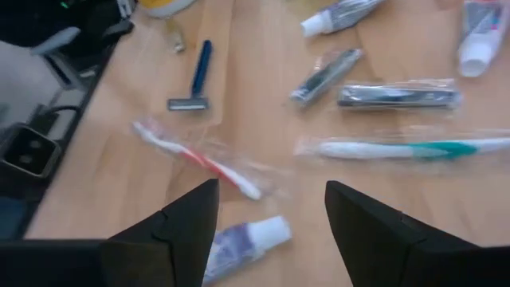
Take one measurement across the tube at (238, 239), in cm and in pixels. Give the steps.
True size ≈ 2.4 cm
Edges: (231, 226), (250, 262)
Apparent size = sqrt((250 - 231)^2 + (262 - 226)^2) = 41 px
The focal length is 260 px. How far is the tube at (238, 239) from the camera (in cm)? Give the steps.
Distance = focal length * true size / apparent size = 260 * 2.4 / 41 = 15.2 cm
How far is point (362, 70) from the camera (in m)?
0.222
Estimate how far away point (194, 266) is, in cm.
7.6
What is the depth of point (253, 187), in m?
0.184
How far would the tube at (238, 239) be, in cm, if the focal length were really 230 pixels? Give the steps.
Distance = focal length * true size / apparent size = 230 * 2.4 / 41 = 13.5 cm
